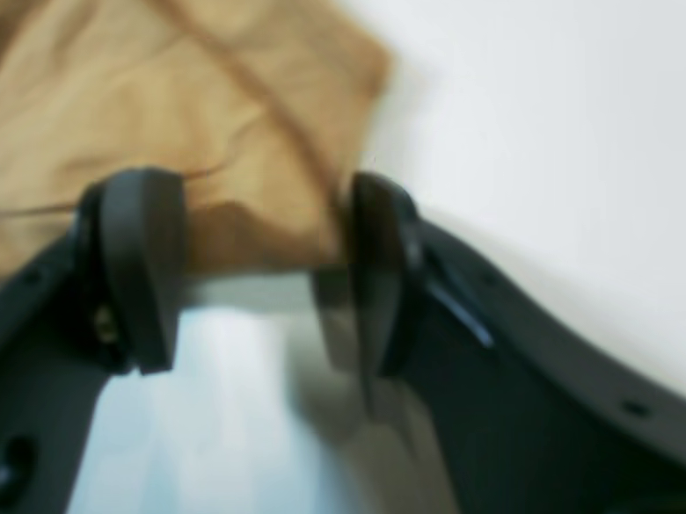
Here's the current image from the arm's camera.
Which is closer to where the photo was taken from, the surface at x=117, y=285 or the surface at x=194, y=67?
surface at x=117, y=285

How much distance separates the camera from the surface at x=609, y=460, in m? Digits only.
0.055

Is the gap between the camera and the surface at x=546, y=388 smaller than 0.03 m? Write 1 for yes and 0 for no.
0

Estimate how far from the lens the surface at x=387, y=66 is. Measure in m. Digits only.
0.129

